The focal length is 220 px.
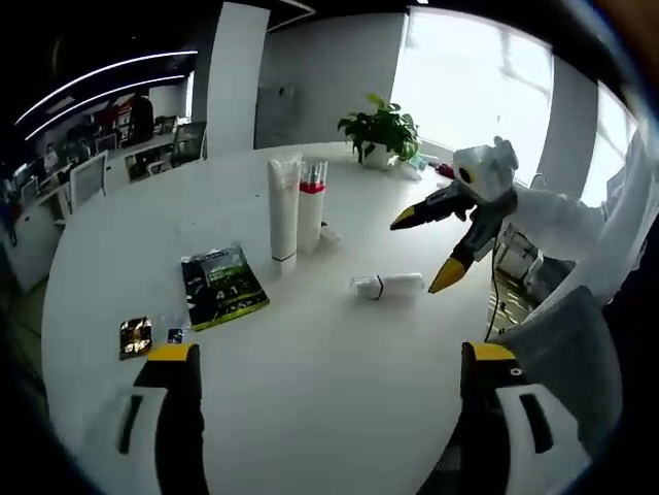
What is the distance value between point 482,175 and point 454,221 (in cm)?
49.2

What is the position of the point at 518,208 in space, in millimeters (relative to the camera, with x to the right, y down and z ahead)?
(245, -51, 206)

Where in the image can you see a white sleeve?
[562, 223]

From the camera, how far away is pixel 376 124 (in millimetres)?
857

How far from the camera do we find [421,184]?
0.910m

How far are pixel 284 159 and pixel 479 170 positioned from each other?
0.229m

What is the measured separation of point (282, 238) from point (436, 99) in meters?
2.440

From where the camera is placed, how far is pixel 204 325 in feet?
0.782

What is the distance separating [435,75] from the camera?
1.599 metres

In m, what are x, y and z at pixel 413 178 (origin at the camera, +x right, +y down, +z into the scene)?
(0.380, -0.326, 0.947)

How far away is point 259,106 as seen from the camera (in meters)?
2.934

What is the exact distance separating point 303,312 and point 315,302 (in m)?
0.026

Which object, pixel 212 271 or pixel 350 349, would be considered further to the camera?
pixel 212 271

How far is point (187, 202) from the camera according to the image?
499 millimetres

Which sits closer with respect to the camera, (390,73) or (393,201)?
(393,201)

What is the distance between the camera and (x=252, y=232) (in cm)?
42.3

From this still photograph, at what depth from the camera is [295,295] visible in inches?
12.23

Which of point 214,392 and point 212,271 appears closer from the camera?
point 214,392
